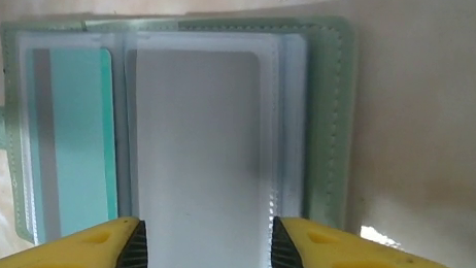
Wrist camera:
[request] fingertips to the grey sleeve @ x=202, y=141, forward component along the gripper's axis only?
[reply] 3.7 centimetres
